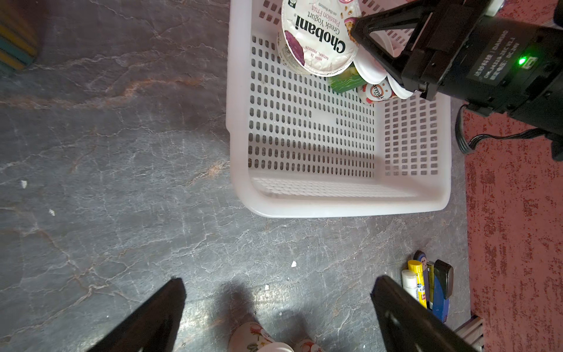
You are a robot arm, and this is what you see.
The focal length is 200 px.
Question: Range to the spot at column 146, row 123, in centimeters? Round it.
Answer: Roughly 21 cm from the viewpoint.

Question: Range to the spot at column 87, row 332, in centimeters? Round it.
Answer: Roughly 18 cm from the viewpoint.

Question: Range to the spot at column 256, row 113, in centimeters? Round it.
Answer: Roughly 27 cm from the viewpoint.

